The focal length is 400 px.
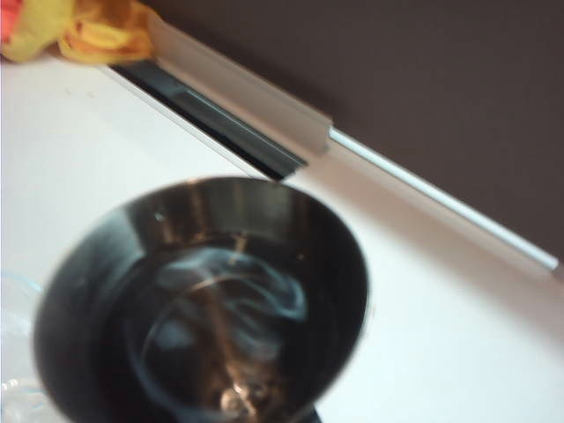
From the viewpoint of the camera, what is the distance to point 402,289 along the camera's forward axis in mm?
411

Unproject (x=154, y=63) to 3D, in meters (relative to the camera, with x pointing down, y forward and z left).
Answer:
(-0.235, 0.646, 0.212)

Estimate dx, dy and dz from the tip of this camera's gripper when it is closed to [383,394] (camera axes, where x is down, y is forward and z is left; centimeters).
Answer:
(11.4, 23.5, -8.8)

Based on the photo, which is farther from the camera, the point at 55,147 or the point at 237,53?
the point at 237,53

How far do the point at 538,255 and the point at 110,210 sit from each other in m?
0.493

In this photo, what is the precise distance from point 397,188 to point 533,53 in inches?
8.41

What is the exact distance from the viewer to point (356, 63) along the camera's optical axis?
0.489 meters

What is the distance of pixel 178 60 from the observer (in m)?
0.637

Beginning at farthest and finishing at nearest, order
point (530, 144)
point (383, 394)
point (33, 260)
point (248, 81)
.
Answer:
point (248, 81), point (530, 144), point (33, 260), point (383, 394)

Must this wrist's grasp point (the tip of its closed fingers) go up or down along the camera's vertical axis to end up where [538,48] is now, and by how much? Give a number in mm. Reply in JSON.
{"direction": "up", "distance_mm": 183}

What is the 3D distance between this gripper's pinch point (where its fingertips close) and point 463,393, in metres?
0.318

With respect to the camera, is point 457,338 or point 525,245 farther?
point 525,245

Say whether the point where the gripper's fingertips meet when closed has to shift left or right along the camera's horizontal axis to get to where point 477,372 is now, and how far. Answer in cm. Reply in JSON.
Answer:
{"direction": "right", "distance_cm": 17.9}

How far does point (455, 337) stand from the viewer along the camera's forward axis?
15.04 inches

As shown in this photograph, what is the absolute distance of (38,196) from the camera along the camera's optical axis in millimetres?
414

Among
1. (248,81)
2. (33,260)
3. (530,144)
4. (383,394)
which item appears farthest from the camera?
(248,81)

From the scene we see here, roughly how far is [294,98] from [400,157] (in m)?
0.160

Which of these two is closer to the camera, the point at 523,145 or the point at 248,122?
the point at 523,145

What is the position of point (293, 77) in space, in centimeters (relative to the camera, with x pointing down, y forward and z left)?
(-18.5, 56.0, -0.8)

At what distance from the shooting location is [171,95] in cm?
58.9

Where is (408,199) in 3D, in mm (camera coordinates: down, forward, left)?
(-14, 516, -156)

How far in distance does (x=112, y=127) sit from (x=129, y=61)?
0.172m

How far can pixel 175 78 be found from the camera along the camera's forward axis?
2.054ft

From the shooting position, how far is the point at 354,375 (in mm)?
337

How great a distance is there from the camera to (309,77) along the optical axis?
54.2 centimetres

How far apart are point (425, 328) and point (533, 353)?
10.7 cm

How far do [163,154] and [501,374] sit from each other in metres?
0.429
